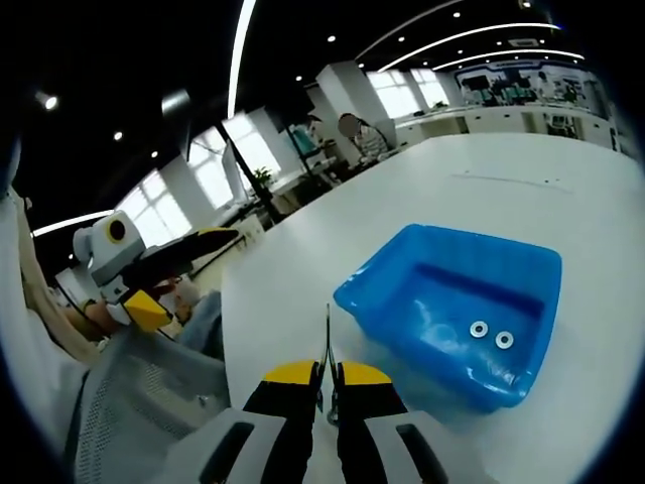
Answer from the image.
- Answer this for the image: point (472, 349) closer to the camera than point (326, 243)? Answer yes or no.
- yes
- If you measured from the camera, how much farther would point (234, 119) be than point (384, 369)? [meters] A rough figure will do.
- 3.2 m
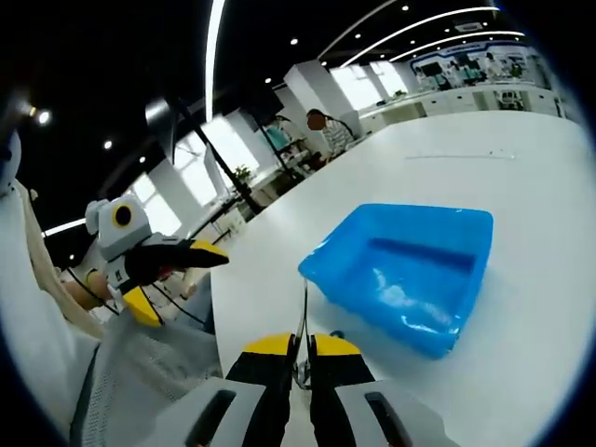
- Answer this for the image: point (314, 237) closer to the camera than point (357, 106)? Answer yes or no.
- yes
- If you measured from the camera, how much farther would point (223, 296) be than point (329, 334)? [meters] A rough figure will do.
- 0.2 m
